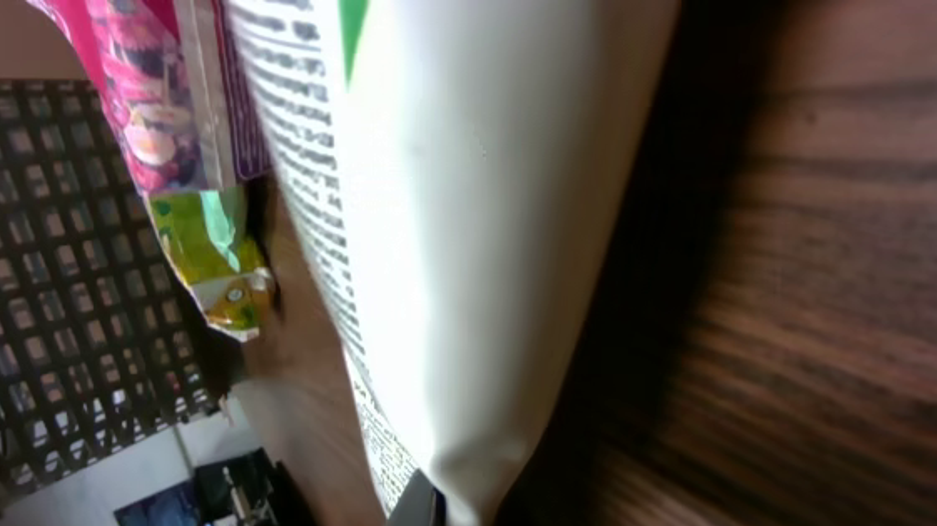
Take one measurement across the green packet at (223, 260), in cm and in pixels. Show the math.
Actual size ~ 4.6 cm
Opposite edges: (177, 275), (258, 249)
Apparent size = sqrt((258 - 177)**2 + (275 - 249)**2) = 85 px
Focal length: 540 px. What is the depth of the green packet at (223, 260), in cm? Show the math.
Depth = focal length * actual size / apparent size = 540 * 4.6 / 85 = 29.2 cm
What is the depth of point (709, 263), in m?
0.073
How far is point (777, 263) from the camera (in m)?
0.065
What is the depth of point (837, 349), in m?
0.062
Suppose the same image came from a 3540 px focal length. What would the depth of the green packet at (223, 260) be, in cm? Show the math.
Depth = focal length * actual size / apparent size = 3540 * 4.6 / 85 = 191.6 cm
